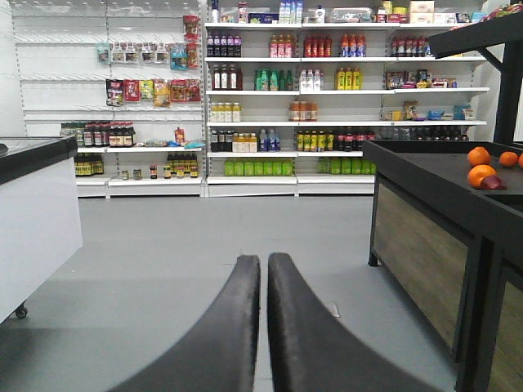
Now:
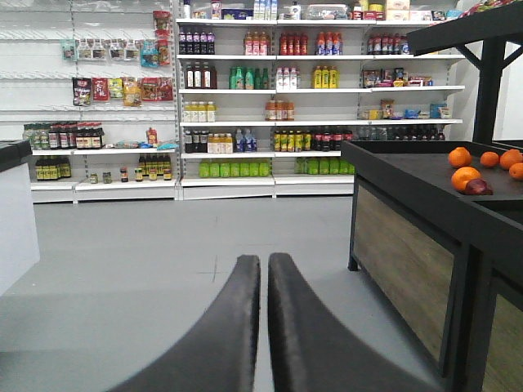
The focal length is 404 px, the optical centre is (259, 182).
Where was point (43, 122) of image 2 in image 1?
[79, 121]
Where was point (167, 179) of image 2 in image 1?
[193, 176]
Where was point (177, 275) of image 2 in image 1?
[204, 266]
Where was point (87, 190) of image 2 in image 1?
[118, 186]
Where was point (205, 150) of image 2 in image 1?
[230, 149]
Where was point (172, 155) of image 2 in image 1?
[199, 154]
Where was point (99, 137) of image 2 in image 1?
[130, 136]
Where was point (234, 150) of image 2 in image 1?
[258, 149]
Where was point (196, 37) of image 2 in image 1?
[223, 40]
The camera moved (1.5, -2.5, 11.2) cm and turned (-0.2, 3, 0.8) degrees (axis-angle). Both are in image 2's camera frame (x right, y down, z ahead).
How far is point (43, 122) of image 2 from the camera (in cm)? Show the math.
Same point in image 1: (79, 121)
Lens distortion: small
Without the rotation = (79, 121) rotated by (0.2, -3, -0.8) degrees = (52, 121)
Disparity in x = 52 - 43 = 9 px, too small to triangulate
Estimated depth: about 384.0 cm
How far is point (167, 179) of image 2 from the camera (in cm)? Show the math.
Same point in image 1: (193, 176)
Lens distortion: small
Without the rotation = (193, 176) rotated by (0.2, -3, -0.8) degrees = (171, 176)
Disparity in x = 171 - 167 = 4 px, too small to triangulate
Estimated depth: about 381.7 cm
